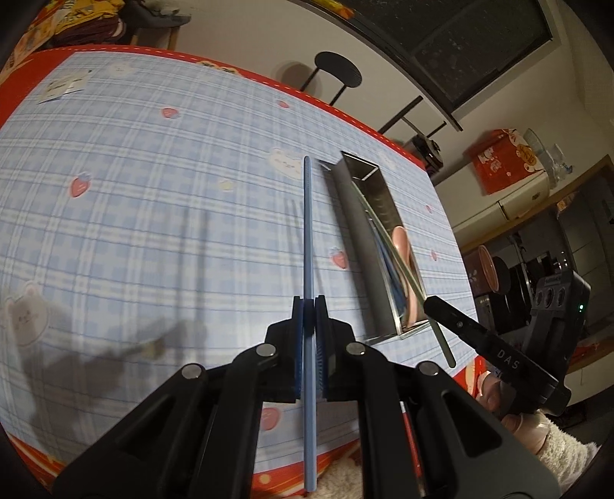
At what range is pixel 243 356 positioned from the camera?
2.96 inches

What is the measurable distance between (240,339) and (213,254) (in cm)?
8.4

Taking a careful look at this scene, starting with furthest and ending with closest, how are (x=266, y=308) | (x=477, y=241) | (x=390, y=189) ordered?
(x=477, y=241) → (x=390, y=189) → (x=266, y=308)

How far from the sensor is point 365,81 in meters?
1.096

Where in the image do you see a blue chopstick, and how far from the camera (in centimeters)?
[307, 230], 15.5 centimeters

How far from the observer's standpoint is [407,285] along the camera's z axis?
310 millimetres

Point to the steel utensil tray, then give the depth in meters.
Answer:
(358, 238), 0.324 meters

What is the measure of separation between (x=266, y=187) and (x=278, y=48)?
1.073 meters

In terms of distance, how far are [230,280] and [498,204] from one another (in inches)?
76.72

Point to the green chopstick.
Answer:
(397, 258)

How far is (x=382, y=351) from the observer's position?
0.926ft

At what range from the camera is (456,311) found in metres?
0.171

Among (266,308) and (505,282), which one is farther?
(505,282)

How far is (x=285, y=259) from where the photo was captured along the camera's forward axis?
0.262 meters

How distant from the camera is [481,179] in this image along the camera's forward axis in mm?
1475

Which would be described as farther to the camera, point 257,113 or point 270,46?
point 270,46

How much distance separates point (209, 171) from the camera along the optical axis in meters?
0.251

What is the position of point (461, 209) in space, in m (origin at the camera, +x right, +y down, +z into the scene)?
(1.276, -0.304, 1.644)

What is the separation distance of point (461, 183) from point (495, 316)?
2375 millimetres

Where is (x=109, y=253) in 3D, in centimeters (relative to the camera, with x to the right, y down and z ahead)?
(-17.5, 0.6, 15.6)
